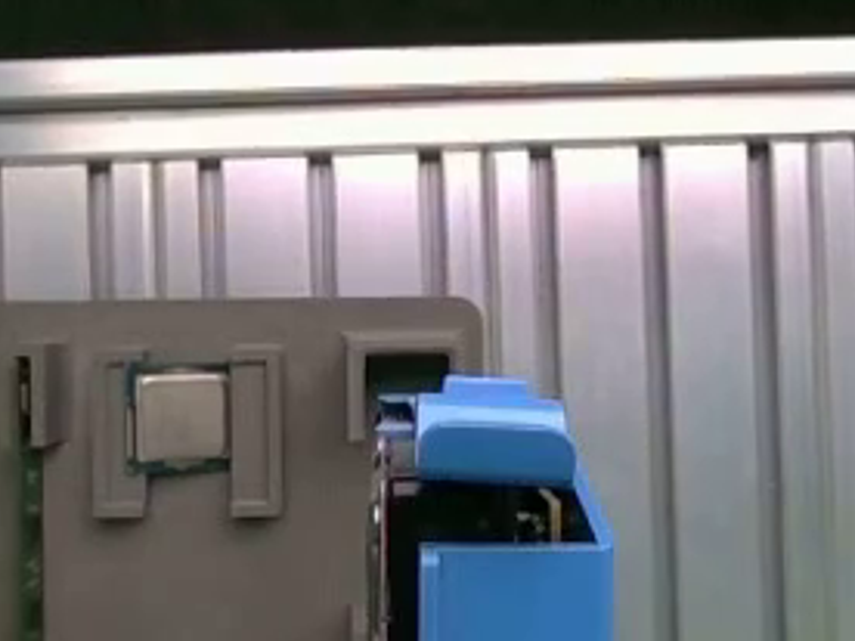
Question: Please work out how wide the square silver processor chip is. In millimetres, please.
Answer: 33 mm

